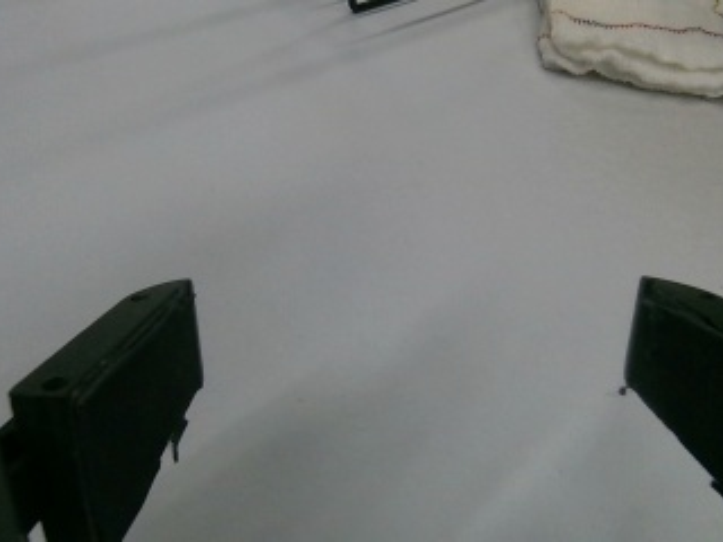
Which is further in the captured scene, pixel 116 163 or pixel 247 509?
pixel 116 163

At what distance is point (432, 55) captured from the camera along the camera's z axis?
0.250m

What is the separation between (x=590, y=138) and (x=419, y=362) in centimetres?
14.3

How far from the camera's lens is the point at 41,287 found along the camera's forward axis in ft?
0.483

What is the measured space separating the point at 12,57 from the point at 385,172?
0.174 meters

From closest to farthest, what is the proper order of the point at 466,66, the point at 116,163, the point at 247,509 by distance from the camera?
the point at 247,509 < the point at 116,163 < the point at 466,66

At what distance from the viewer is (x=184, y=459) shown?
122 mm

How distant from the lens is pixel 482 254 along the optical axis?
172mm

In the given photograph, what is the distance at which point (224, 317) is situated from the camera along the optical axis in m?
0.147

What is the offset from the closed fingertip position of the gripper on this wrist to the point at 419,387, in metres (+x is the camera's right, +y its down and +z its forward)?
(0.007, 0.026, 0.026)

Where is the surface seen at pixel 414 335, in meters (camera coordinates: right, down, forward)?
(0.016, 0.020, 0.150)

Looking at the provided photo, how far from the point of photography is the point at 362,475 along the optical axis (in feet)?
0.406

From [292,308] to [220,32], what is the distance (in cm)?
16.6

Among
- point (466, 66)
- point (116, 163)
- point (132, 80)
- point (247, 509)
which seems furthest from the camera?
point (466, 66)

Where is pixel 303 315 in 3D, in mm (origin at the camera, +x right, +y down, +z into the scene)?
(-18, 14, 150)

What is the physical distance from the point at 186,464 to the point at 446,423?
0.068 m

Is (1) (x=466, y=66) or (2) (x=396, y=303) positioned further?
(1) (x=466, y=66)

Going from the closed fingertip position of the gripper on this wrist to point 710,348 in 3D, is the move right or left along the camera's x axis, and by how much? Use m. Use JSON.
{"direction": "right", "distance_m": 0.043}

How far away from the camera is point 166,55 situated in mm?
227

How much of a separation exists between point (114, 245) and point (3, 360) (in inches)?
1.80

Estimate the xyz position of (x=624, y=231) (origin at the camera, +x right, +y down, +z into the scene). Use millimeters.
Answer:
(100, -15, 186)

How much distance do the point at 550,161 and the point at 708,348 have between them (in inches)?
5.83

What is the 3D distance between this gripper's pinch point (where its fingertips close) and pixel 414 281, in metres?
0.050

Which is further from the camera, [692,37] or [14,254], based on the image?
[692,37]

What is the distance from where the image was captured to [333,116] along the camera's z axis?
0.211m

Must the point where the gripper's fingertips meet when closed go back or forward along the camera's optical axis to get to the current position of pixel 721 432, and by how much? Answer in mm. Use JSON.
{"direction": "back", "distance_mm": 41}

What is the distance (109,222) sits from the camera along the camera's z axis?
0.165m
